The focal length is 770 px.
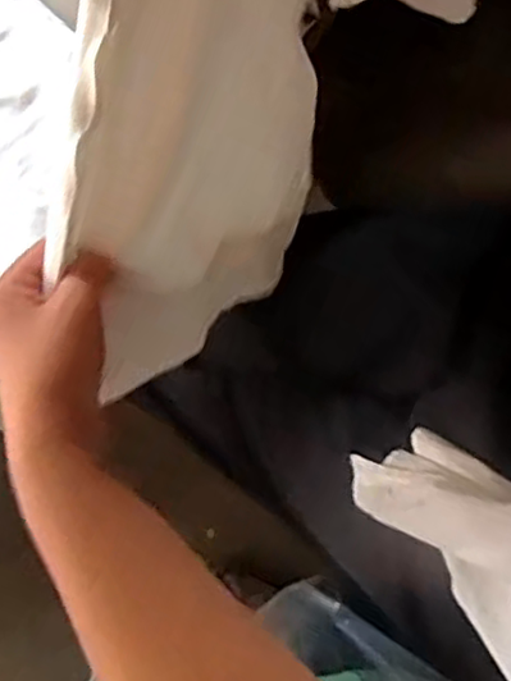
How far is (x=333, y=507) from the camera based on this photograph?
2.093ft

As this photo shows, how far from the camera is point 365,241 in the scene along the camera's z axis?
56.4 cm

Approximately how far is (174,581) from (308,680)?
0.070 metres

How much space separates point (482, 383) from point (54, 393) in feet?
0.893

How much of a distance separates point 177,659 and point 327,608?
31.3cm

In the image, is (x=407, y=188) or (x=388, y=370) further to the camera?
(x=407, y=188)

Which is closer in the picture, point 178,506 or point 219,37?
point 219,37

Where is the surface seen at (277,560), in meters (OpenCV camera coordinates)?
(0.029, 0.248, 0.948)

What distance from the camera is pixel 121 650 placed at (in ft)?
1.129

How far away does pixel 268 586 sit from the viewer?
936 mm

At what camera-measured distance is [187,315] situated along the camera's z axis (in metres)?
0.507

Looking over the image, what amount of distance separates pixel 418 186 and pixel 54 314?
65.2cm

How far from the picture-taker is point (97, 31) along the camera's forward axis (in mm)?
342

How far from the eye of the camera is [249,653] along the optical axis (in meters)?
0.354

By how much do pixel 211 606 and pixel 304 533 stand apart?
0.316 m

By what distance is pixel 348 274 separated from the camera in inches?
22.49

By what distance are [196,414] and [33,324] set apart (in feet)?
1.157

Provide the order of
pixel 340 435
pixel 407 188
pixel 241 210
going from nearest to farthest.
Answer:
pixel 241 210, pixel 340 435, pixel 407 188

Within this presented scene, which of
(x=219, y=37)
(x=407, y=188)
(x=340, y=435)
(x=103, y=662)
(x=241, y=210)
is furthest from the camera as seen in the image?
(x=407, y=188)

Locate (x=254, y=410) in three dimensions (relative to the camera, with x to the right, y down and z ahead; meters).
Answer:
(0.001, 0.057, 0.680)

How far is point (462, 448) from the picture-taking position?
508 millimetres

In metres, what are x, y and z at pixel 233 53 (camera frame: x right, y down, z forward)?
(-0.012, -0.157, 0.408)

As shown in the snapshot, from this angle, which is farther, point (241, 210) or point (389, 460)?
point (389, 460)
